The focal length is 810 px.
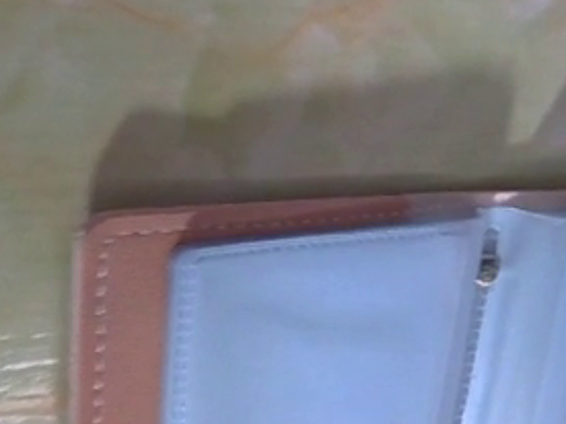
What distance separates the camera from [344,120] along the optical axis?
13.5 centimetres

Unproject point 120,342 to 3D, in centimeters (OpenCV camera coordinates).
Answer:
(-2.4, 2.0, 12.2)

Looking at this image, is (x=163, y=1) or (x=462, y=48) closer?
(x=163, y=1)

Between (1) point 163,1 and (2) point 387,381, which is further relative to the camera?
(2) point 387,381

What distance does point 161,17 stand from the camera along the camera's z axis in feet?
0.375

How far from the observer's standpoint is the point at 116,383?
0.406 ft

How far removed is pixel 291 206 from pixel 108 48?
0.039 m

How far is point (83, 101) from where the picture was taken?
112 mm

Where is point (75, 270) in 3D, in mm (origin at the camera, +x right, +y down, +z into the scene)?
(-30, 9, 118)

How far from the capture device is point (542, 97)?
0.516ft

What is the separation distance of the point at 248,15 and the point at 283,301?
0.145 ft

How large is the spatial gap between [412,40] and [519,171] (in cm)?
4.0

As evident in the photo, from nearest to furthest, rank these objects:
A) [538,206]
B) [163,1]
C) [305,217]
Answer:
[163,1] < [305,217] < [538,206]

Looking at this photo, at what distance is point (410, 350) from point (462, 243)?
0.021m

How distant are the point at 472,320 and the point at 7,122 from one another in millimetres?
88

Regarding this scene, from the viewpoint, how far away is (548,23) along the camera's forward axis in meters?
0.152

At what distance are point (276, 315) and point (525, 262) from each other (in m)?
0.054

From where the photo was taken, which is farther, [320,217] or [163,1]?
[320,217]

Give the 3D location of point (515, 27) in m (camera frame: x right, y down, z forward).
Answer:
(0.043, -0.034, 0.148)

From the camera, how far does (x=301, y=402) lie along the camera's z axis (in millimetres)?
134

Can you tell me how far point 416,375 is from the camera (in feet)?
0.471

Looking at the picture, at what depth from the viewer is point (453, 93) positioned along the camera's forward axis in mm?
145

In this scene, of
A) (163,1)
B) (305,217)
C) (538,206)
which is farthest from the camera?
(538,206)
